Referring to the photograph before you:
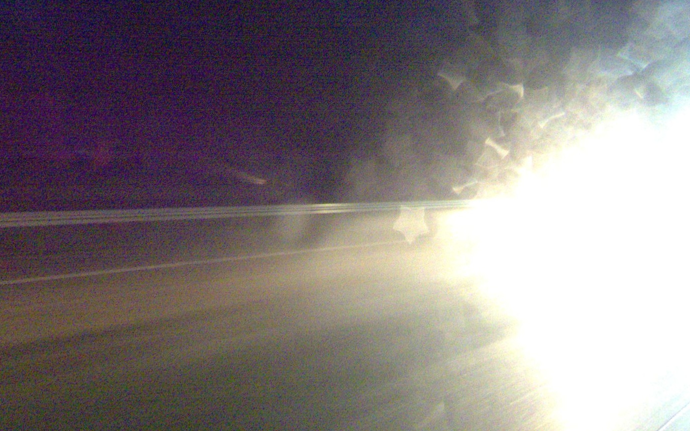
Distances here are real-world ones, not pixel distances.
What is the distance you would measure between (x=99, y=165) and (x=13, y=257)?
1618cm

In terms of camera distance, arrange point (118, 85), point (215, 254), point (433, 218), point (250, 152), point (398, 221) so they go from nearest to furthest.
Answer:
point (215, 254) → point (398, 221) → point (433, 218) → point (250, 152) → point (118, 85)

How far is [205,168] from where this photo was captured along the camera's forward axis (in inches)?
1032

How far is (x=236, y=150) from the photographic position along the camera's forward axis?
88.1ft

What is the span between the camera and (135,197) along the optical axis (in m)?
17.1

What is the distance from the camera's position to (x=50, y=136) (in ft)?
84.6

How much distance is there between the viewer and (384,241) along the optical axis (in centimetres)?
1216

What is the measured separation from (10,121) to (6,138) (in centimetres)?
92

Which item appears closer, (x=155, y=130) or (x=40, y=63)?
(x=40, y=63)

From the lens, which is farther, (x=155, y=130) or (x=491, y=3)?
(x=155, y=130)

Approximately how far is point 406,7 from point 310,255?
8793 millimetres

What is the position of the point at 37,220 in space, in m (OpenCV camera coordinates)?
(-6.70, 0.09, 11.01)

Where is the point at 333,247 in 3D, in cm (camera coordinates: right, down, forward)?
(-25, 68, 1113)

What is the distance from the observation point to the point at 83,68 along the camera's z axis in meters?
26.0

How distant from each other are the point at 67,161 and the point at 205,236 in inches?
650

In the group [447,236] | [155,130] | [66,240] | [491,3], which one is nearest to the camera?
[491,3]

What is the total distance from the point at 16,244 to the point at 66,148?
57.2 ft

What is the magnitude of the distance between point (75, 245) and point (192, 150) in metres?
15.4

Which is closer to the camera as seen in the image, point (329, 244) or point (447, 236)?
point (329, 244)

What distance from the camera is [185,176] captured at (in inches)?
1005

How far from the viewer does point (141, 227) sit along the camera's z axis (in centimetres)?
1453

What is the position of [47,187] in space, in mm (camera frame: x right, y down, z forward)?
(-9443, -885, 15968)

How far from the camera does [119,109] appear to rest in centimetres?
2814
